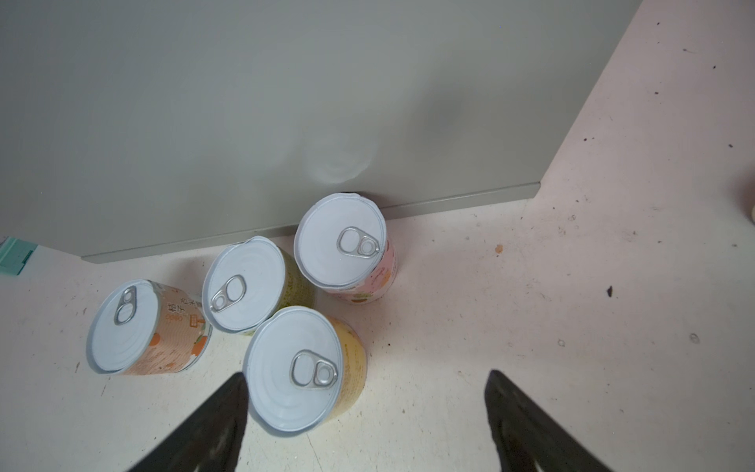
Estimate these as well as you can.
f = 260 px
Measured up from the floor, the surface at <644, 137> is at 0 mm.
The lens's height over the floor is 238 mm.
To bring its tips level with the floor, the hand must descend 135 mm.
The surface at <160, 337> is 52 mm above the floor.
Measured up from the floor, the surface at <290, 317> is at 60 mm.
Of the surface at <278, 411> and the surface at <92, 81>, the surface at <278, 411> is lower.
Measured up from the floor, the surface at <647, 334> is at 0 mm.
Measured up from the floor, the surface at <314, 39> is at 171 mm.
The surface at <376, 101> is 132 mm above the floor.
